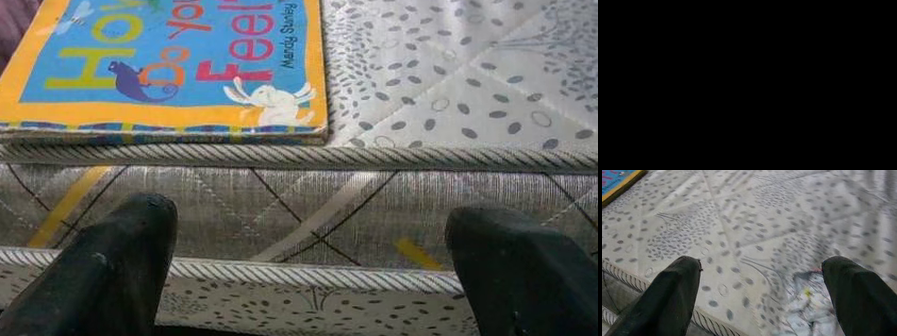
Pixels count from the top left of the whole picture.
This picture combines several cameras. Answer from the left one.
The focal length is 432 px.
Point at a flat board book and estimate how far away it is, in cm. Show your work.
Location: (166, 44)
Opposite edges: (15, 50), (323, 50)
Size in the image = 323 − 15 = 308 px
Actual size ≈ 18.7 cm
Distance = focal length × actual size / size in the image = 432 × 18.7 / 308 = 26.2 cm
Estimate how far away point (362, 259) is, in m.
0.241
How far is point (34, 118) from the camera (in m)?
0.231
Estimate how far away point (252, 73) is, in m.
0.253
